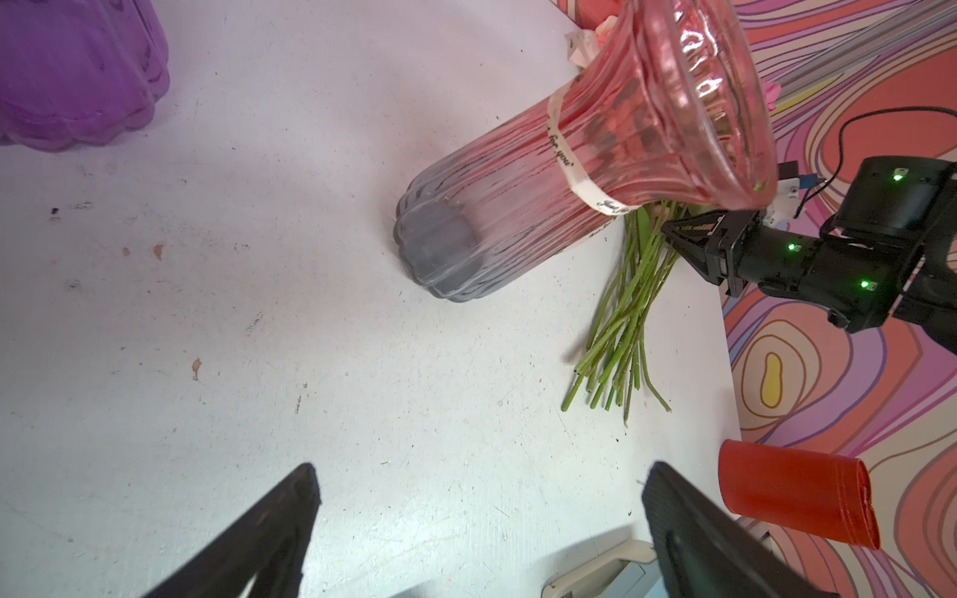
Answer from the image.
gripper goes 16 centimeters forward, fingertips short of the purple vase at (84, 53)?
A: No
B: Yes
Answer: A
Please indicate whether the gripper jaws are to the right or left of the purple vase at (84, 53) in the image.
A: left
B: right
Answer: B
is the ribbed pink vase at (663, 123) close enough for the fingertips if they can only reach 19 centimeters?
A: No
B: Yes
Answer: B
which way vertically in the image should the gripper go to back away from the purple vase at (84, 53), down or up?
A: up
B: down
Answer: B
